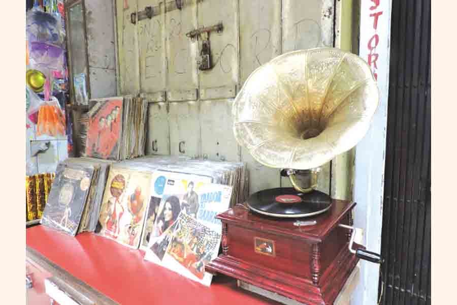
Operator: Say which is physically larger, the album cover with musicians at 125,206 or the turntable platter at 289,203.
Robot: Going with the album cover with musicians.
Operator: Whats the length of the orange album cover at 105,129
A rough figure will do.
Robot: It comes to about 0.3m.
Operator: In terms of distance to the camera, which is greater: the album cover with musicians at 125,206 or the turntable platter at 289,203?
Robot: It would be the album cover with musicians.
